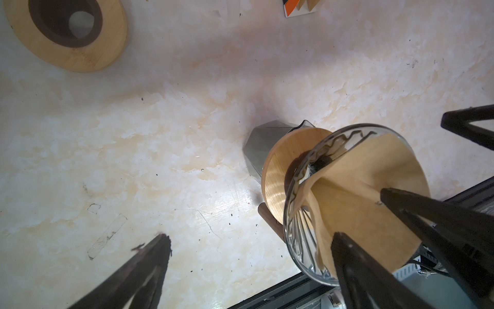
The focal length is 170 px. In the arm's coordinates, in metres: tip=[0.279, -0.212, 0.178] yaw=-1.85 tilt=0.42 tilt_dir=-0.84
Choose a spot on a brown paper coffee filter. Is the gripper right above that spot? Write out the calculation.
Brown paper coffee filter: at (386, 241)
Going straight down, the gripper lands at: (221, 170)
Offset right in the picture ≈ 0.107 m
Offset up in the picture ≈ -0.019 m
Picture right, in the arm's axes = (cos(yaw), sin(yaw)) = (cos(-1.85), sin(-1.85)) = (-0.276, -0.961)
Picture up, in the arm's axes = (-sin(yaw), cos(yaw)) = (0.961, -0.276)
Move = offset right × picture right + offset up × picture up = 0.107 × (-0.276, -0.961) + (-0.019) × (0.961, -0.276) = (-0.048, -0.098) m
New position = tip + move = (0.279, -0.212) + (-0.048, -0.098) = (0.231, -0.310) m
Distance to move = √((-0.048)² + (-0.098)²) = 0.109 m
Lined up (within 0.02 m)? 0.109 ≥ 0.02, so no
